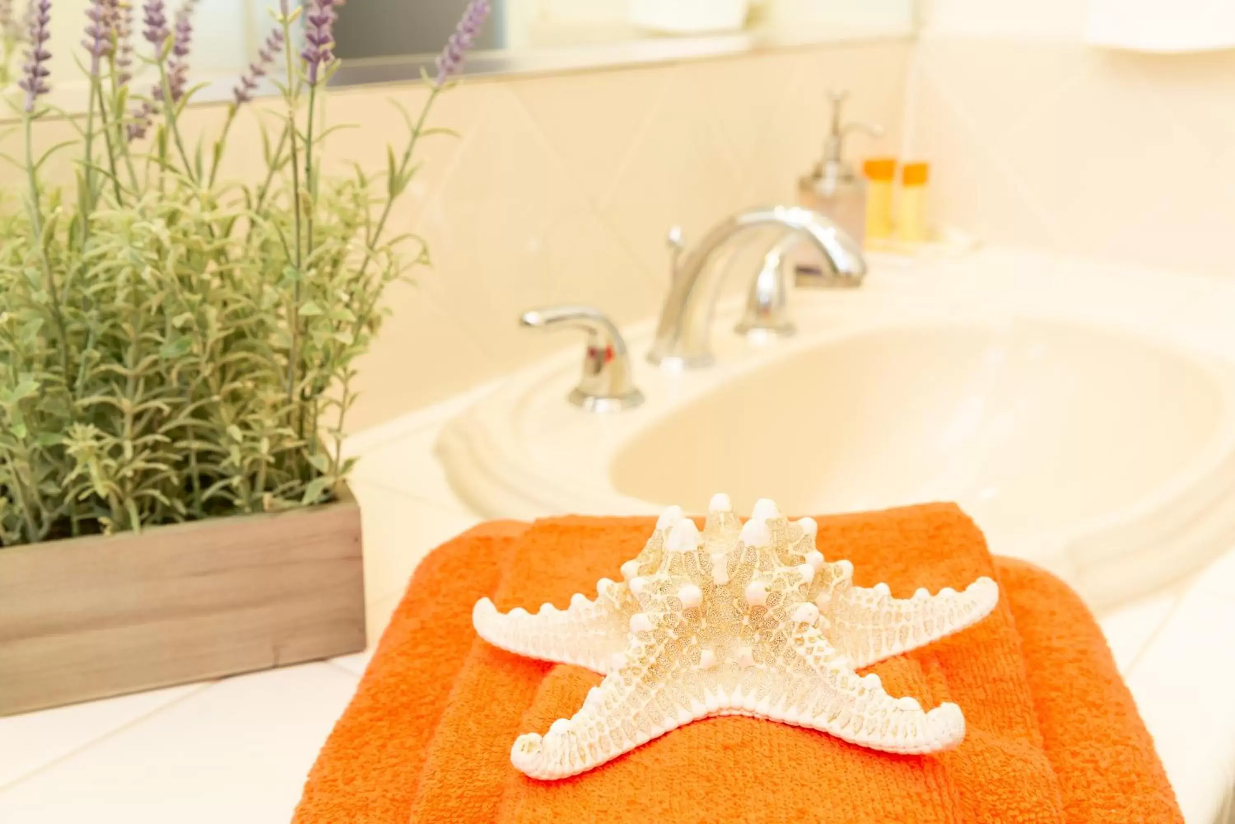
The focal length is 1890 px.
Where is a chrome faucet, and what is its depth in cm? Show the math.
Position in the image: (763, 291)
Opposite edges: (650, 352), (840, 229)
Span in the image = sqrt((840 - 650)**2 + (352 - 229)**2) = 226 px
Real span ~ 14.2 cm
Depth = focal length * real span / span in the image = 1890 * 14.2 / 226 = 118.8 cm
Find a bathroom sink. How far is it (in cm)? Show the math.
Position in the image: (940, 425)
Opposite edges: (614, 455), (1222, 410)
Span in the image = sqrt((1222 - 614)**2 + (455 - 410)**2) = 610 px
Real span ~ 41.5 cm
Depth = focal length * real span / span in the image = 1890 * 41.5 / 610 = 128.6 cm
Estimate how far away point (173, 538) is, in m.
0.83
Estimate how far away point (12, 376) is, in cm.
81.0
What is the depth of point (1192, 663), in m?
0.89
